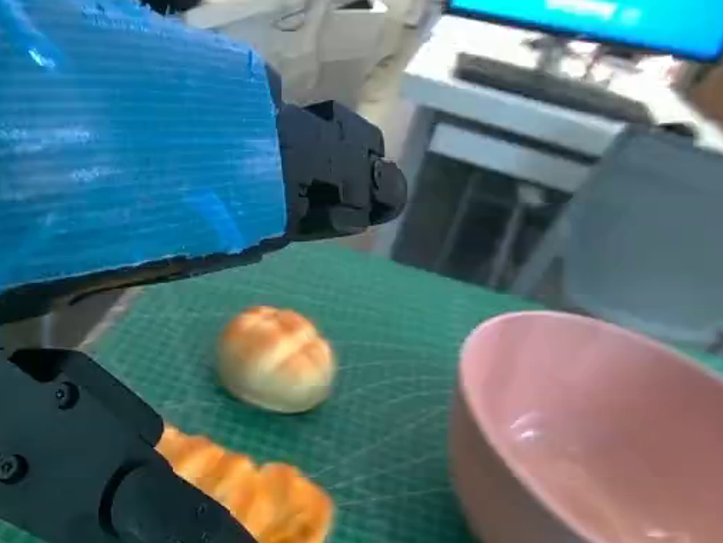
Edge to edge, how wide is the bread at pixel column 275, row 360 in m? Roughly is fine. approximately 0.07 meters
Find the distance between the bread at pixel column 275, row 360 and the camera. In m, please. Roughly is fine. approximately 0.34 meters
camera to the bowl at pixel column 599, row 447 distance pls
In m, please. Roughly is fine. approximately 0.36 meters
